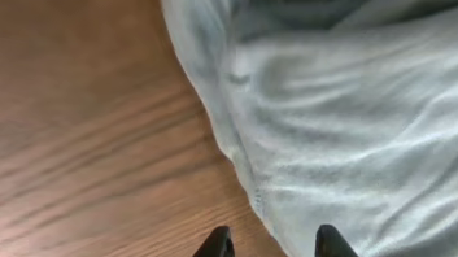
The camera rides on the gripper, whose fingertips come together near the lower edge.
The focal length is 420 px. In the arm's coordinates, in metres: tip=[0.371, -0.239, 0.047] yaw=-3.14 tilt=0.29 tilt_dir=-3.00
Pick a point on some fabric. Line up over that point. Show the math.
Fabric: pixel (428, 12)
Spot straight below the gripper: (237, 150)
Offset right in the picture ≈ 0.051 m
Offset up in the picture ≈ 0.045 m
Picture right, in the arm's axes = (cos(yaw), sin(yaw)) = (cos(-3.14), sin(-3.14)) = (-1.000, -0.002)
Picture up, in the arm's axes = (-sin(yaw), cos(yaw)) = (0.002, -1.000)
Move = offset right × picture right + offset up × picture up = 0.051 × (-1.000, -0.002) + 0.045 × (0.002, -1.000) = (-0.051, -0.045) m
Target = tip + move = (0.371, -0.239) + (-0.051, -0.045) = (0.320, -0.284) m
Distance to move = √((-0.051)² + (-0.045)²) = 0.068 m
Already lined up (within 0.02 m)? 0.068 ≥ 0.02, so no
